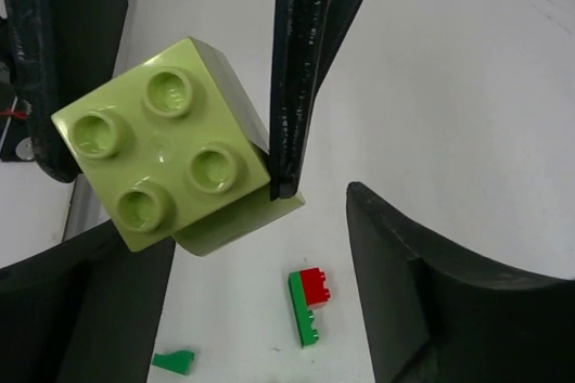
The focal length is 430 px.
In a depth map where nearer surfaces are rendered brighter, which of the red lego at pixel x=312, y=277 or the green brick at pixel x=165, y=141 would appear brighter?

the green brick

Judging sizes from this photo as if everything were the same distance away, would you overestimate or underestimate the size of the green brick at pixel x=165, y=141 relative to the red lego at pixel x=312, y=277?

overestimate

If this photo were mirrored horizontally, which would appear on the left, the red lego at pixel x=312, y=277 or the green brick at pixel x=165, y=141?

the red lego

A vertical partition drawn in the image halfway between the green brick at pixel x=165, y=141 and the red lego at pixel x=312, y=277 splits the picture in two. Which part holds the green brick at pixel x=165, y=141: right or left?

left

